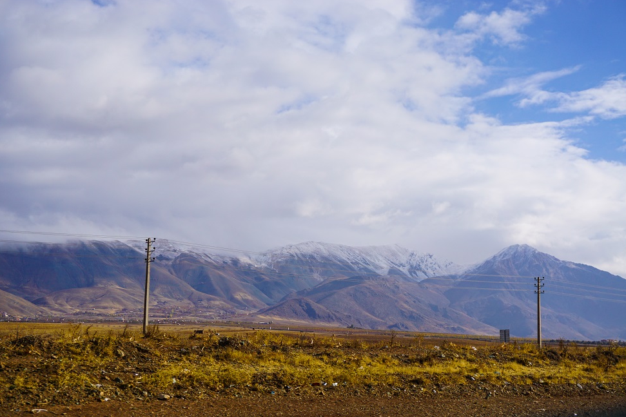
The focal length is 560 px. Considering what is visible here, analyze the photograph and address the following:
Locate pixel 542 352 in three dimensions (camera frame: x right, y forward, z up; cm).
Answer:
(1890, 4602, -1191)

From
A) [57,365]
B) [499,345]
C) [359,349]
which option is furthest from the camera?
[499,345]

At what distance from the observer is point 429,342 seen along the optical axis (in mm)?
76026

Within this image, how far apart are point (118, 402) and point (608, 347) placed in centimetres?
5309

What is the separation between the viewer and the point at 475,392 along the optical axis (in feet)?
97.1

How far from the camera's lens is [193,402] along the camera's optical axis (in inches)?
881

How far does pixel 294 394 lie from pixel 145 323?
35169 millimetres

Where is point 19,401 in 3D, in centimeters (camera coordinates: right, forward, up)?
(-1035, 1977, -679)

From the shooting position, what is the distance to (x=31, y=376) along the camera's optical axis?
22.1 m

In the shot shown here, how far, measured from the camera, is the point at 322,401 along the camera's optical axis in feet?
81.5

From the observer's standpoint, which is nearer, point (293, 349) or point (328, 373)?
point (328, 373)

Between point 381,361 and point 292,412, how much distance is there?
13344mm

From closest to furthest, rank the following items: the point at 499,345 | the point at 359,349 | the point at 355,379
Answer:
the point at 355,379, the point at 359,349, the point at 499,345

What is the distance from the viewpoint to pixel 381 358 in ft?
117

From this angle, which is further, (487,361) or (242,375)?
(487,361)

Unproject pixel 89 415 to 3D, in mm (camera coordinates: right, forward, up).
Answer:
(-7767, 19487, -7192)

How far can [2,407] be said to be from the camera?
19.2 meters

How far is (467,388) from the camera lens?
97.9 feet

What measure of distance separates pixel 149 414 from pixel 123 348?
8396 mm

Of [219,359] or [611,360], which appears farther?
[611,360]

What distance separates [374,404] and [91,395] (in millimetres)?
11914

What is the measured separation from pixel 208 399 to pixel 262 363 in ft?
23.8

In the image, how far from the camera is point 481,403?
1088 inches
